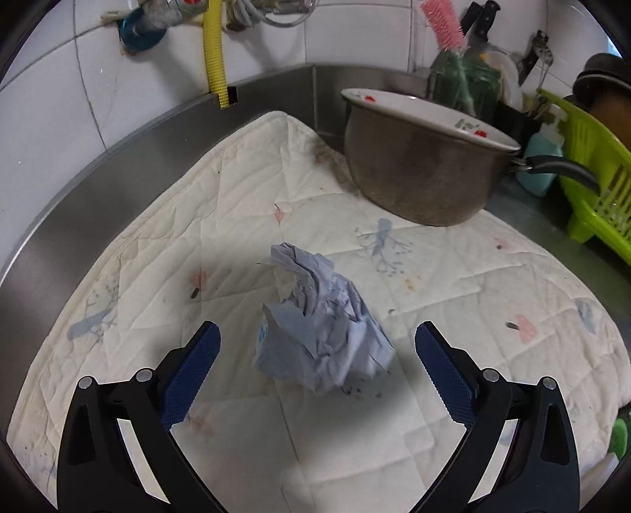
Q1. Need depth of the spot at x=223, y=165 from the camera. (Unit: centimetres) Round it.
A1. 21cm

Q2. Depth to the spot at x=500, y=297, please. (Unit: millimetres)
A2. 158mm

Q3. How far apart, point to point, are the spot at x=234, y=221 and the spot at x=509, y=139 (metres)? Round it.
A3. 0.29m

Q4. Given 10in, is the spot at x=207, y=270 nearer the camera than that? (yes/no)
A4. yes

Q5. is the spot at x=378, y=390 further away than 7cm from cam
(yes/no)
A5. yes

